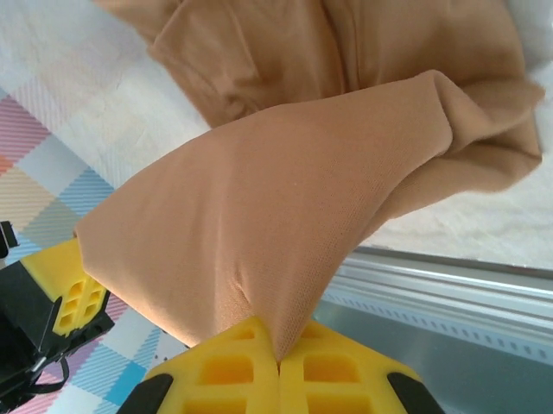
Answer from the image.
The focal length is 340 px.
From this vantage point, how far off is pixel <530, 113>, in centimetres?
14.2 cm.

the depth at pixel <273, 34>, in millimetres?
196 mm.

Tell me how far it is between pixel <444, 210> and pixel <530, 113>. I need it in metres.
0.102 m.

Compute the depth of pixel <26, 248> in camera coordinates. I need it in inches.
24.2 in.

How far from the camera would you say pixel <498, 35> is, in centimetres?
13.6 cm.

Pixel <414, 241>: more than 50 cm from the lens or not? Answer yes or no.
No.

